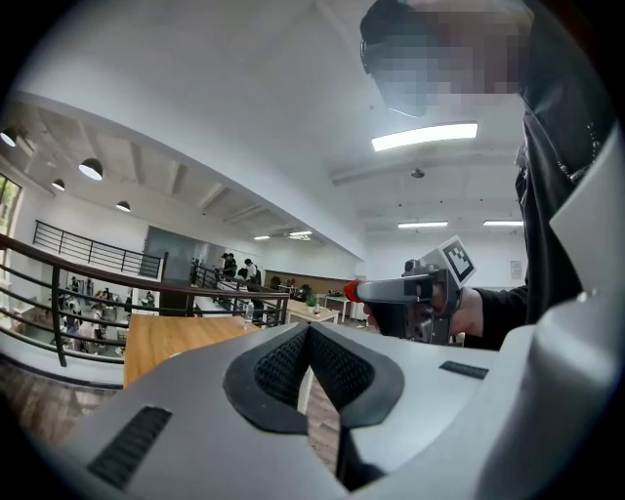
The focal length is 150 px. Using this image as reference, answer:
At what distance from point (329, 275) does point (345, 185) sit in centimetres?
311.6

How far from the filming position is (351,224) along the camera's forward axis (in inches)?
141.98

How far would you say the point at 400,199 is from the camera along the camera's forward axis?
2.960m

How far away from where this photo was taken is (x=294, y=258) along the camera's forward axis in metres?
5.961

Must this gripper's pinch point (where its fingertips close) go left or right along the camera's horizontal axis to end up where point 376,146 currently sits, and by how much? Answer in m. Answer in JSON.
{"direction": "right", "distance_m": 0.659}

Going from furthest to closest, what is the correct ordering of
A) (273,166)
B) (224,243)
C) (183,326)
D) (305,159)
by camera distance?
(224,243), (305,159), (273,166), (183,326)

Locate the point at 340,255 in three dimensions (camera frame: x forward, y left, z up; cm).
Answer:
(503.2, -95.9, -9.4)

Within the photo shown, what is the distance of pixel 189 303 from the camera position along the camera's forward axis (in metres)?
1.012

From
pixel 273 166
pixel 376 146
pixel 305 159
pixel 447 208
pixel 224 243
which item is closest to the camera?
pixel 376 146

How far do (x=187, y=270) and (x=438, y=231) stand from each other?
8607 millimetres

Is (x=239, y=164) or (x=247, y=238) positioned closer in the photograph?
(x=239, y=164)

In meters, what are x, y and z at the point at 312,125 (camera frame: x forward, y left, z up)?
(1.739, 0.007, 1.834)

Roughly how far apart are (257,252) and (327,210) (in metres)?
5.024

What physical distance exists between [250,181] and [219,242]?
16.560 feet

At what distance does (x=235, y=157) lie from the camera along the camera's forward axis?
1296mm

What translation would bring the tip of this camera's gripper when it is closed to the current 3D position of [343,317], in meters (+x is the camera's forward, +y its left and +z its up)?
(4.054, -0.911, -1.903)

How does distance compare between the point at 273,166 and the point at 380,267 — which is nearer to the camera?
the point at 273,166

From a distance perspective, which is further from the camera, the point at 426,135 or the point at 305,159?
the point at 305,159

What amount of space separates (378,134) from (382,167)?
619 millimetres

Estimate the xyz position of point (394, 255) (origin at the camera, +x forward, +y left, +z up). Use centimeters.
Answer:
(410.2, -244.3, -8.1)

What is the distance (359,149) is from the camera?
2018 millimetres

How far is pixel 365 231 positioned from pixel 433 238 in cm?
203.6

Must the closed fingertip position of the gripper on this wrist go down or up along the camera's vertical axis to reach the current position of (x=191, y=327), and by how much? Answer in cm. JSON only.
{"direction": "down", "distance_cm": 45.9}

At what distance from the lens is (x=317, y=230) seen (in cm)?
248.4

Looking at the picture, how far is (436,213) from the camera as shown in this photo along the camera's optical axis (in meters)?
3.007

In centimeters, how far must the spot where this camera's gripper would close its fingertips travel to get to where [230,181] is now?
165.4

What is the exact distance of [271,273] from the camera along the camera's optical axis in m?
6.432
